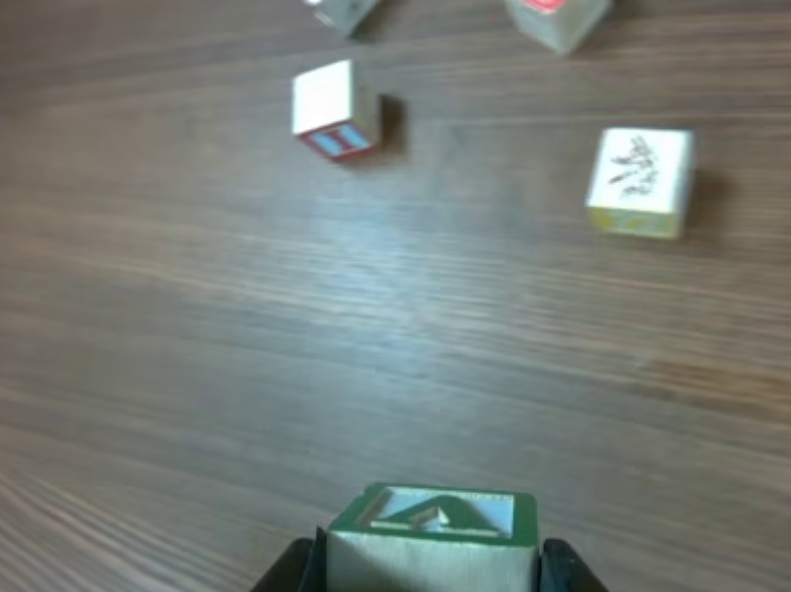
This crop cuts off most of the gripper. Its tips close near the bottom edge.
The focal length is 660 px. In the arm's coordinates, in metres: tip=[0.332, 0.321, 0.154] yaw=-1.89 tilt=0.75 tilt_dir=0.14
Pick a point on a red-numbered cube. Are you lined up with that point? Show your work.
Red-numbered cube: at (333, 102)
Spot straight below the gripper: (432, 571)
Gap right in the picture ≈ -0.107 m
Gap up in the picture ≈ 0.181 m
Picture right, in the arm's axes = (cos(yaw), sin(yaw)) = (cos(-1.89), sin(-1.89)) = (-0.314, -0.949)
Picture up, in the arm's axes = (-sin(yaw), cos(yaw)) = (0.949, -0.314)
Move = gap right · picture right + gap up · picture up = -0.107 · (-0.314, -0.949) + 0.181 · (0.949, -0.314) = (0.205, 0.045) m
New position = tip + move = (0.332, 0.321) + (0.205, 0.045) = (0.537, 0.366) m
Distance to move = √(0.205² + 0.045²) = 0.210 m
Lined up (within 0.02 m)? 0.210 ≥ 0.02, so no
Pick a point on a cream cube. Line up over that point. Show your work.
Cream cube: at (639, 189)
Spot straight below the gripper: (432, 571)
Gap right in the picture ≈ 0.022 m
Gap up in the picture ≈ 0.115 m
Picture right, in the arm's axes = (cos(yaw), sin(yaw)) = (cos(-1.89), sin(-1.89)) = (-0.314, -0.949)
Picture up, in the arm's axes = (-sin(yaw), cos(yaw)) = (0.949, -0.314)
Move = gap right · picture right + gap up · picture up = 0.022 · (-0.314, -0.949) + 0.115 · (0.949, -0.314) = (0.102, -0.057) m
New position = tip + move = (0.332, 0.321) + (0.102, -0.057) = (0.434, 0.264) m
Distance to move = √(0.102² + (-0.057)²) = 0.117 m
Already lined up (within 0.02 m)? 0.117 ≥ 0.02, so no
